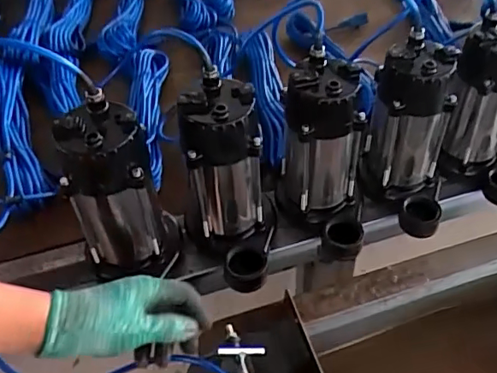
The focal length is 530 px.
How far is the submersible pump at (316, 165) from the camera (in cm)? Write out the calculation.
Opposite edges: (325, 54), (320, 254)
Physical size ~ 25.9 cm
Size in the image = sqrt((325 - 320)**2 + (254 - 54)**2) = 200 px
Depth = focal length * physical size / size in the image = 530 * 25.9 / 200 = 68.6 cm
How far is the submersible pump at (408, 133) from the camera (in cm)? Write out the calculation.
Opposite edges: (422, 27), (399, 223)
Physical size ~ 26.9 cm
Size in the image = sqrt((422 - 399)**2 + (223 - 27)**2) = 197 px
Depth = focal length * physical size / size in the image = 530 * 26.9 / 197 = 72.4 cm
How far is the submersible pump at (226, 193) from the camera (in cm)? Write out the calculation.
Opposite edges: (214, 67), (232, 286)
Physical size ~ 26.6 cm
Size in the image = sqrt((232 - 214)**2 + (286 - 67)**2) = 220 px
Depth = focal length * physical size / size in the image = 530 * 26.6 / 220 = 64.1 cm
